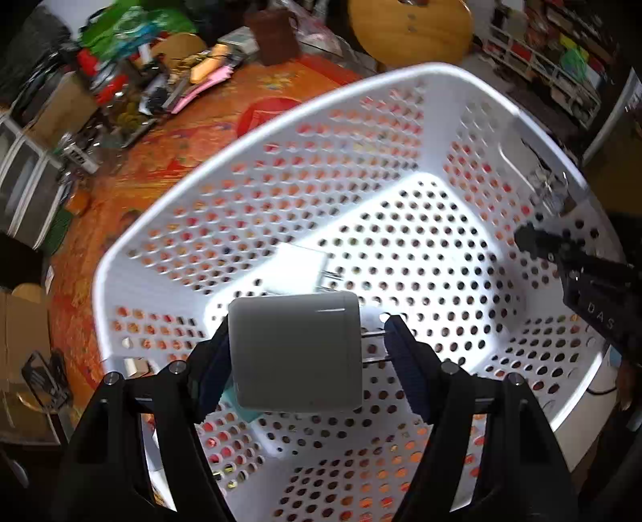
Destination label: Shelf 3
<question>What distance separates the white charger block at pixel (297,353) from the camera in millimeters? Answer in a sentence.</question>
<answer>That's 93mm.</answer>
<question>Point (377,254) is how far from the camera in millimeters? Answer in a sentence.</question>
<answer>Its depth is about 212mm.</answer>
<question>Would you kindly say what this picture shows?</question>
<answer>It shows a black gripper holding a white plug-in block over a perforated white basket in a cluttered room.</answer>
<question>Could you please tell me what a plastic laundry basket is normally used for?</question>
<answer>It is normally used for holding and carrying clothes.</answer>
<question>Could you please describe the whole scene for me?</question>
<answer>A black gripper is holding a white, rounded block with metal prongs above a white plastic basket full of round holes. Another white block with prongs lies inside the basket. Around it is a cluttered workspace with an orange-red patterned surface, assorted small items and a round wooden seat or tabletop.</answer>
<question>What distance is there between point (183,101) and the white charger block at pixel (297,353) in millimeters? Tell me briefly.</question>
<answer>Looks like 526mm.</answer>
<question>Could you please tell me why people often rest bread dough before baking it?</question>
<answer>Resting gives the yeast time to make the dough rise.</answer>
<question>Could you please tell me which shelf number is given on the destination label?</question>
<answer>Shelf 3</answer>
